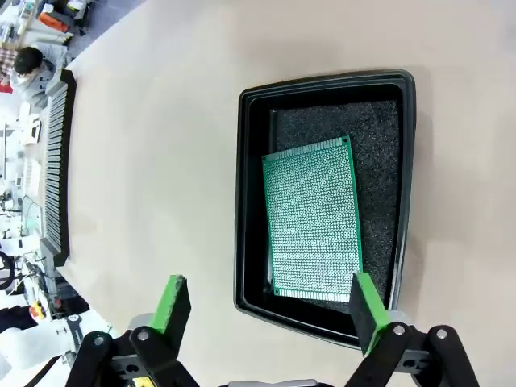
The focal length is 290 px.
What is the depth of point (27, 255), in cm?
141.2
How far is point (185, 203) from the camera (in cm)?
32.6
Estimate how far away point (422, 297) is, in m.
0.181
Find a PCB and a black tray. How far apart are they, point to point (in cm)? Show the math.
PCB: at (314, 222), depth ≈ 21.7 cm
Black tray: at (251, 202), depth ≈ 23.5 cm
Offset in the image plane ≈ 5.0 cm
Depth offset = 23.5 - 21.7 = 1.8 cm
Distance = √(offset in the image plane² + depth offset²) = √(5.0² + 1.8²) = 5.3 cm
